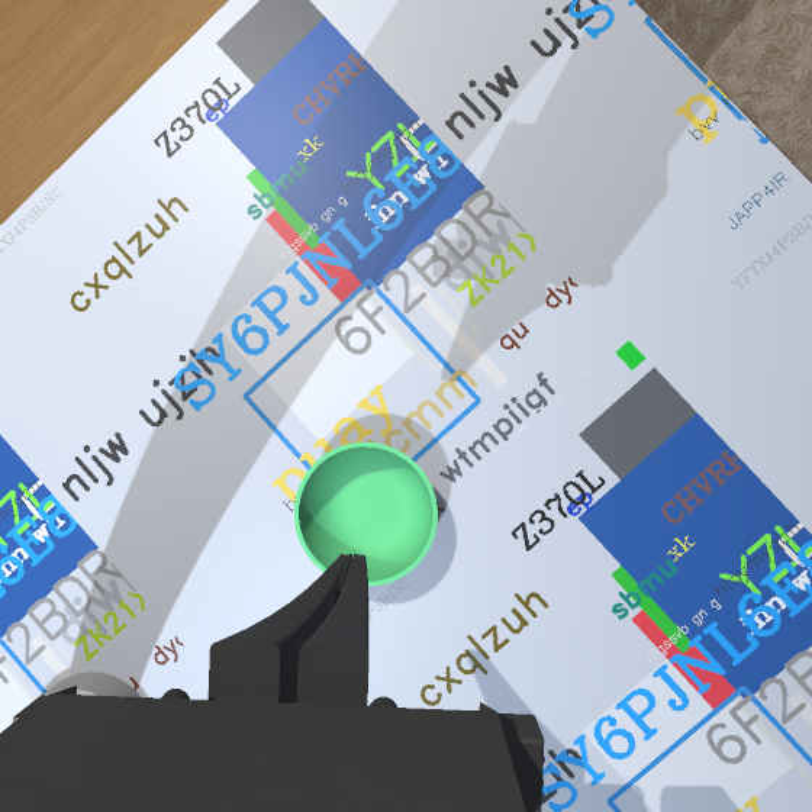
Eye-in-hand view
- Q: lateral offset of the spot at pixel (577, 260) from the end effector's fingertips.
Options: right 14 cm | left 14 cm
- right 14 cm
- What's the lateral misalignment of the spot at pixel (347, 483) relative to the jaws?
Options: right 2 cm | left 2 cm
- left 2 cm
- Gripper needs to face the spot at pixel (663, 374). What's the shift across and up/down?
Options: right 19 cm and up 8 cm | right 19 cm and down 8 cm | left 19 cm and down 8 cm | left 19 cm and up 8 cm
- right 19 cm and up 8 cm
- Gripper pointing at the bowl @ (367, 511) with under 2.7 cm of offset from its axis?
Options: No | Yes
- Yes
- Measured only along the gripper's pointing direction, how far away from the fingertips is the spot at pixel (663, 374)?
Options: 69 cm | 21 cm | 38 cm | 11 cm
- 11 cm
- vertical offset, wrist-cam image, gripper line to the spot at pixel (577, 260)
Options: up 16 cm | down 16 cm
- up 16 cm
